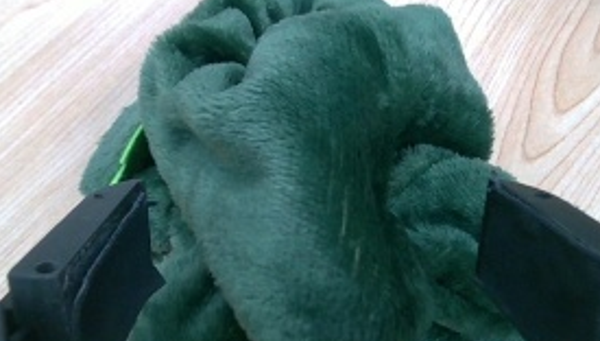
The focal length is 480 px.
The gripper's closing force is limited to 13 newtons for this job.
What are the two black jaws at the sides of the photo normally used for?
They are used to grip and hold objects.
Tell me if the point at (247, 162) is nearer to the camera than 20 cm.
yes
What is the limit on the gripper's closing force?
13 newtons
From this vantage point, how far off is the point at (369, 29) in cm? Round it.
about 10 cm
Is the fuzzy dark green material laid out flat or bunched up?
Bunched up
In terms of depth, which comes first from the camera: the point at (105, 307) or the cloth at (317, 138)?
the point at (105, 307)
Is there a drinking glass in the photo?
No
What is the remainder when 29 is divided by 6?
The remainder is 5.
